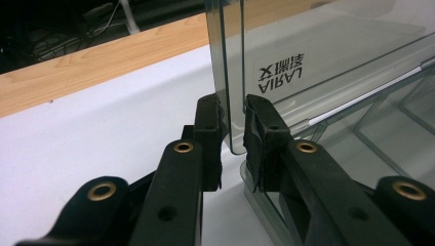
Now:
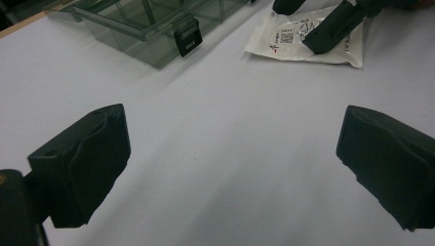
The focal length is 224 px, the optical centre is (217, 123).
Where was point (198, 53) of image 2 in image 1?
out of view
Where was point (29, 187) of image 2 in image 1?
on the gripper
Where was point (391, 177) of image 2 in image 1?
on the gripper
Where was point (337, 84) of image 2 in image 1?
out of view
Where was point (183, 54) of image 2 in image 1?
out of view
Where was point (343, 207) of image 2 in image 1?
out of view
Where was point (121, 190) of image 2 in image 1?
out of view
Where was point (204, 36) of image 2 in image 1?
out of view
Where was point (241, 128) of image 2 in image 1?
out of view
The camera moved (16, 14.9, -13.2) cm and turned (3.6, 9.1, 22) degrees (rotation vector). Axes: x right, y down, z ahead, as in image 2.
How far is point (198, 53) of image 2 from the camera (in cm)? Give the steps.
In image 1: out of view, so can't triangulate
Depth by eye ≈ 21.9 cm
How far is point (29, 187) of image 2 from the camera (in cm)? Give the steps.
In image 1: it moves with the camera, so can't triangulate
Depth by eye ≈ 5.8 cm
